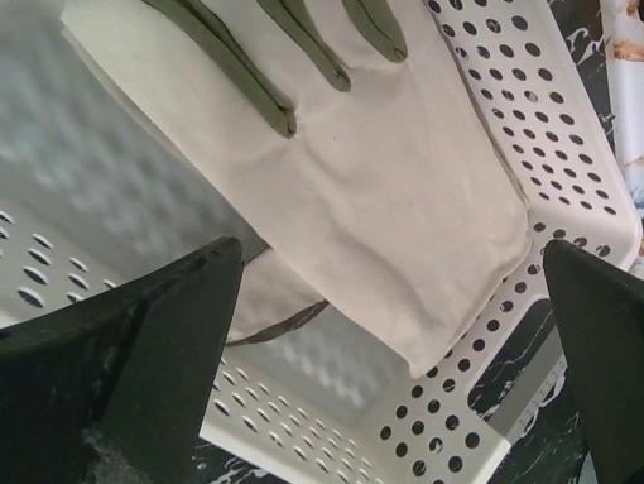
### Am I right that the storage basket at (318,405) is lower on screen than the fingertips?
yes

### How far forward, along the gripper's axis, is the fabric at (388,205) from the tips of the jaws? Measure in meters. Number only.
0.072

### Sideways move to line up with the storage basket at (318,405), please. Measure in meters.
left 0.043

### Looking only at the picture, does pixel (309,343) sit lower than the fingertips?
yes

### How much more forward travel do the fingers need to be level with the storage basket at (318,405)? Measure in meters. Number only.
0.005

